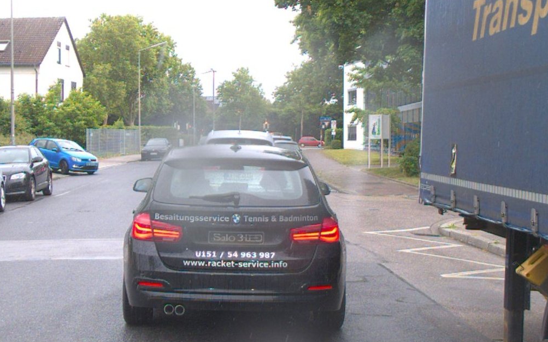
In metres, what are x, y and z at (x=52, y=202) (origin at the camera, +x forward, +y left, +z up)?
(20.83, 5.31, -0.74)

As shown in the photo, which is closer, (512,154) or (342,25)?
(512,154)

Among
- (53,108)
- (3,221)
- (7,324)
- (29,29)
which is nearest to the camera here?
(7,324)

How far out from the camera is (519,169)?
5738 millimetres

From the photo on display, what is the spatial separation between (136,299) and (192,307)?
0.40 metres

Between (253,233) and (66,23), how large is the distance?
210ft

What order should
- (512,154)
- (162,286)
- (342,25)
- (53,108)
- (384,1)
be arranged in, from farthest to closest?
(53,108)
(384,1)
(342,25)
(162,286)
(512,154)

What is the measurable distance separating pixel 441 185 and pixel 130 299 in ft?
9.04

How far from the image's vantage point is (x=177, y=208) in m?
6.29

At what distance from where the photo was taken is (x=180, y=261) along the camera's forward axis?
619 centimetres

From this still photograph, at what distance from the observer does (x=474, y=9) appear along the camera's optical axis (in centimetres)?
664

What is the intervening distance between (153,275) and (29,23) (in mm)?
63818

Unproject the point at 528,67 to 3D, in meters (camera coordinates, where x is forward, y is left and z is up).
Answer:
(5.64, -1.58, 0.62)

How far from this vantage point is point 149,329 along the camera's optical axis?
6172 mm

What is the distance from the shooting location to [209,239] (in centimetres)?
632

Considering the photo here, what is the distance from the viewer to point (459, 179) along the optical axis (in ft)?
23.0

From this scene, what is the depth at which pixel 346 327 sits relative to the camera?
6.31 metres

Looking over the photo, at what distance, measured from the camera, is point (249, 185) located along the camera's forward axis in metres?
6.94

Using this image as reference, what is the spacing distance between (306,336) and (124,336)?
4.25ft

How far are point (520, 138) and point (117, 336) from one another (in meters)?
2.97

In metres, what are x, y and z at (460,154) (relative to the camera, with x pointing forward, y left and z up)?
(6.91, -1.42, 0.12)

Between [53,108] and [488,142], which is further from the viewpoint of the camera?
[53,108]
